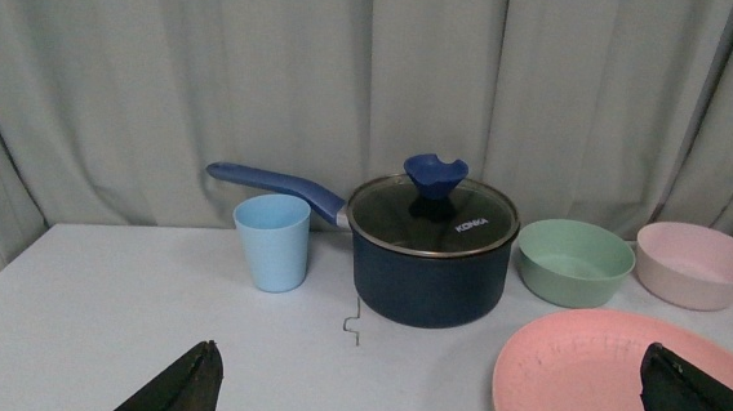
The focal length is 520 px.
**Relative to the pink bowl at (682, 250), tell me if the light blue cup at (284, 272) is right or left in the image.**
left

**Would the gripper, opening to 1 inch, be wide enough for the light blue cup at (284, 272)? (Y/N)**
N

